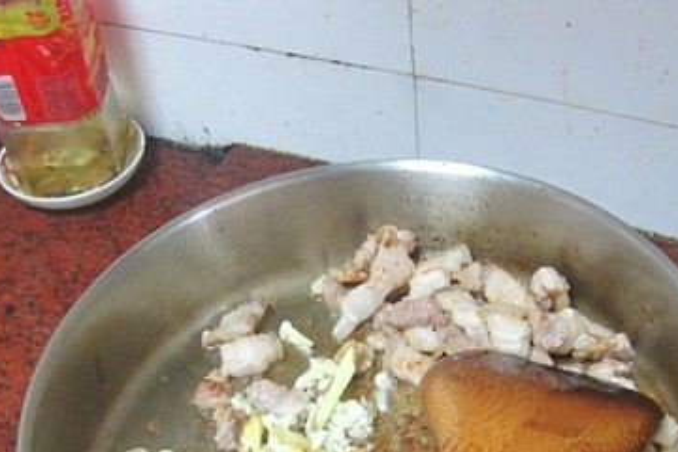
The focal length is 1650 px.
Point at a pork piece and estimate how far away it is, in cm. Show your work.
Location: (375, 285)
Endpoints: (338, 339), (407, 242)
Size in the image = sqrt((407 - 338)**2 + (339 - 242)**2) = 119 px
Actual size ~ 5.0 cm
Depth = focal length * actual size / size in the image = 1650 * 5.0 / 119 = 69.3 cm
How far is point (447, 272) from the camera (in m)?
0.679
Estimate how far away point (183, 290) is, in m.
0.690
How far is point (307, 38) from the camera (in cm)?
71.8
